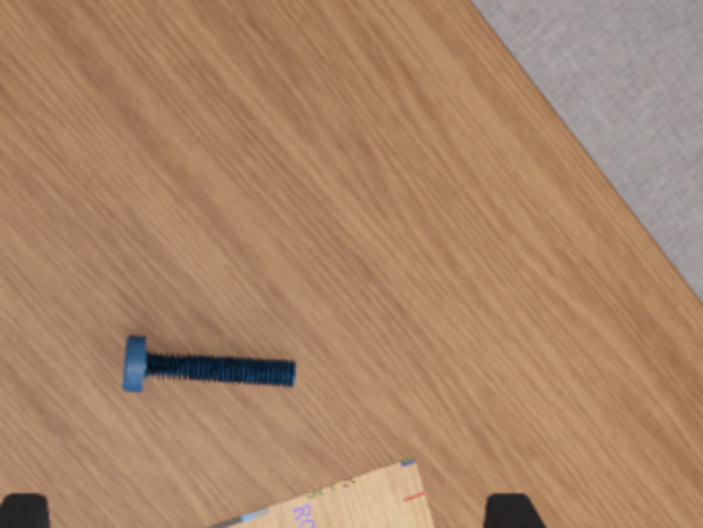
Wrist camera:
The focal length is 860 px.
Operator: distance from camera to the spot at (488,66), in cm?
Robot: 51.2 centimeters
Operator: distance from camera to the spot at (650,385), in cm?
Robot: 54.3 centimeters
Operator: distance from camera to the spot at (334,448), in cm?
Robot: 49.6 centimeters
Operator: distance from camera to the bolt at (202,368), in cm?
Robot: 45.7 centimeters
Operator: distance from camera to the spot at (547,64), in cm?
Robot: 150.6 centimeters
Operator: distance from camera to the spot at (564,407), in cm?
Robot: 52.9 centimeters
